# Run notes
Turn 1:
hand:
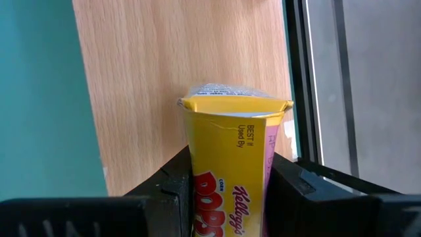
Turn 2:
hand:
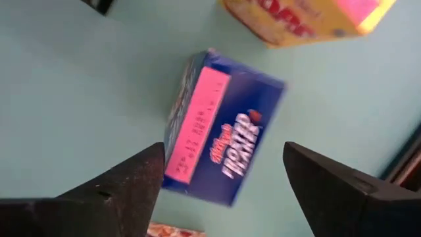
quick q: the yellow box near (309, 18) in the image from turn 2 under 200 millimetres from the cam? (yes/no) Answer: Yes.
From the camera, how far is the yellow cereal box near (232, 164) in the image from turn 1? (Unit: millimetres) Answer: 65 millimetres.
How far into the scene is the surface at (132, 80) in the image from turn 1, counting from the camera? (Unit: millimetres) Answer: 173 millimetres.
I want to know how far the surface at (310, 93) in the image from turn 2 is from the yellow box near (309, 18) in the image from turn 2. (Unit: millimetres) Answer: 132 millimetres.
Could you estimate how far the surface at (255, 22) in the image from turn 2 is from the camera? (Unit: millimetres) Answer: 184 millimetres.
